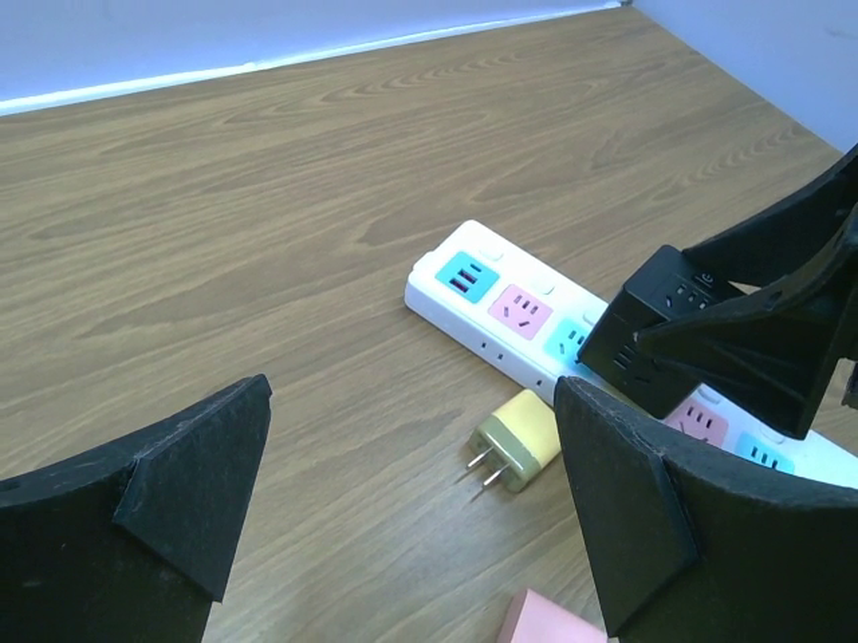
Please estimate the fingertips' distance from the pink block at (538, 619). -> 15.8 cm
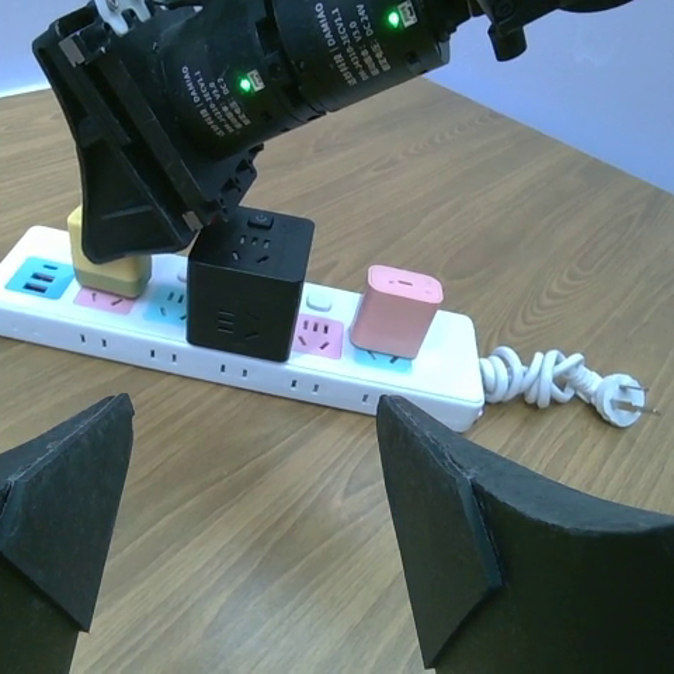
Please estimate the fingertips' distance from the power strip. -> 21.8 cm
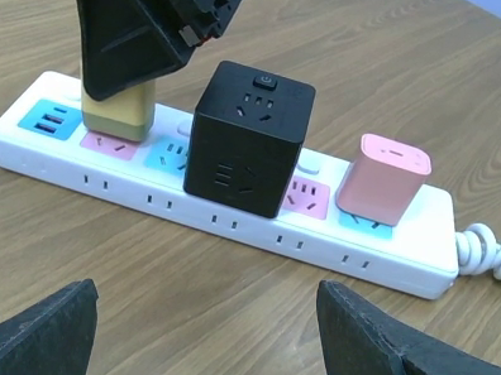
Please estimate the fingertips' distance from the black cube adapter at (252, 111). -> 13.9 cm
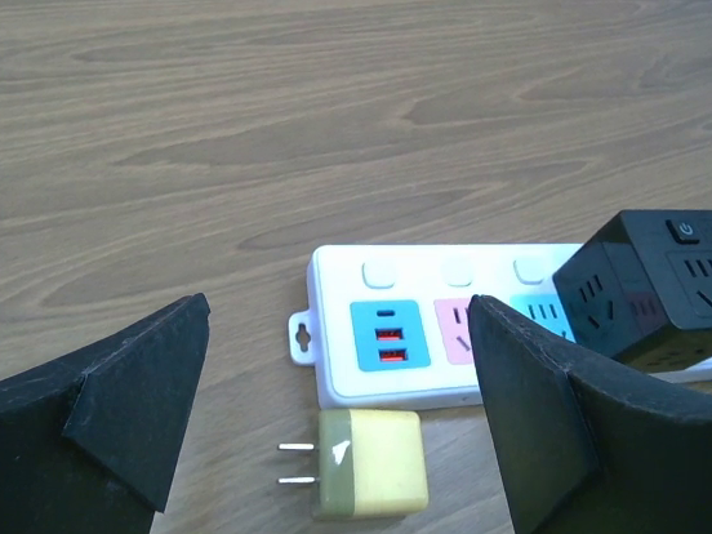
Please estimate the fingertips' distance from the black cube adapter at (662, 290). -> 13.8 cm
